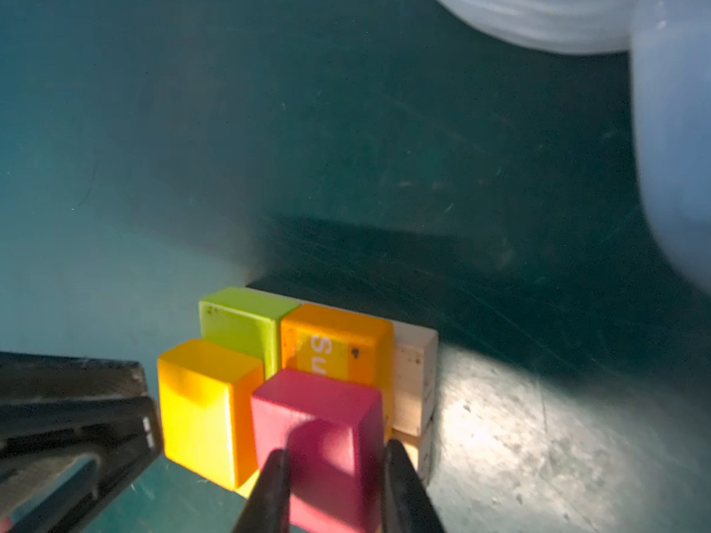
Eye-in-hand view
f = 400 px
gap fingertips the pink cube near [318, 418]: 1.7 centimeters
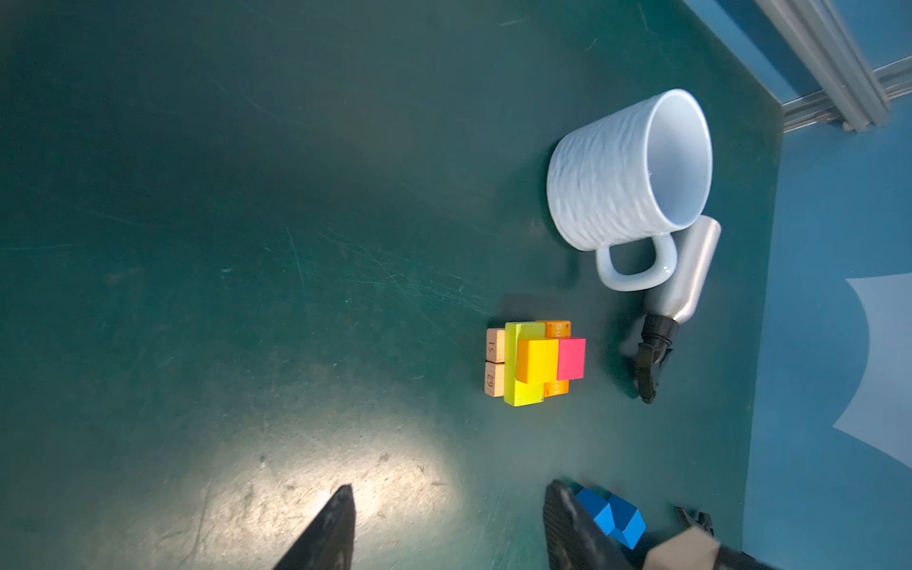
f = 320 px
gap fingertips the pink cube: 18.6 centimeters
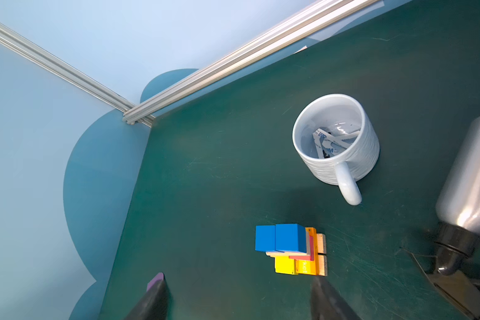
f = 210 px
gap fingertips the blue cube near [291, 243]: 17.2 centimeters
